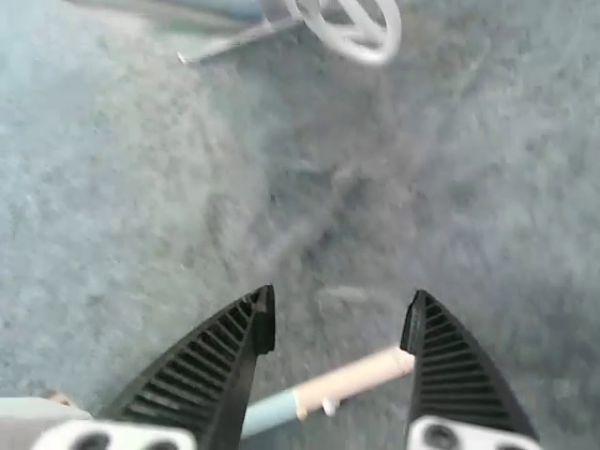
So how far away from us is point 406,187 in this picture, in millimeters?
233

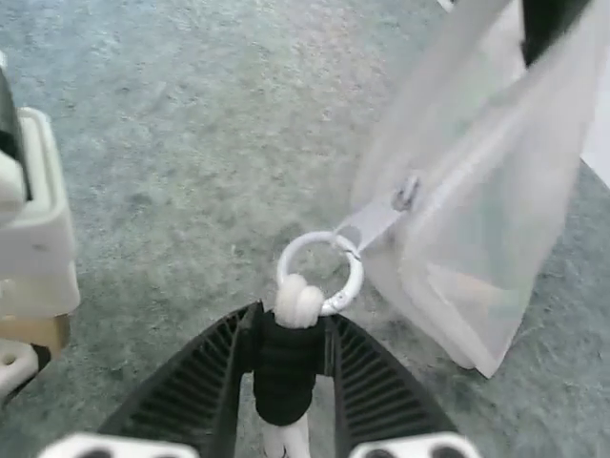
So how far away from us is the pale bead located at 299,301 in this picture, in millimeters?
125

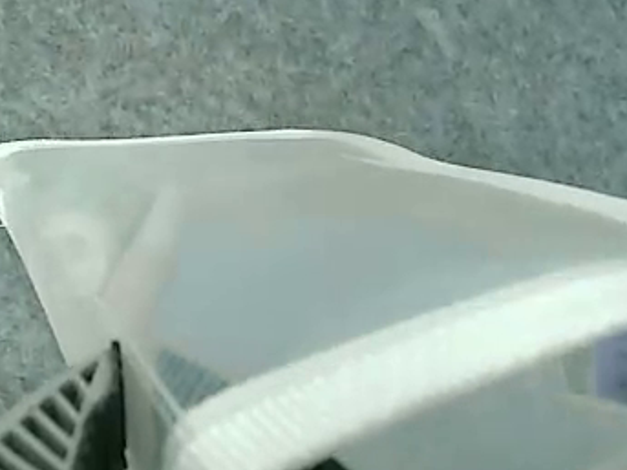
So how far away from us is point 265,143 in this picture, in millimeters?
289

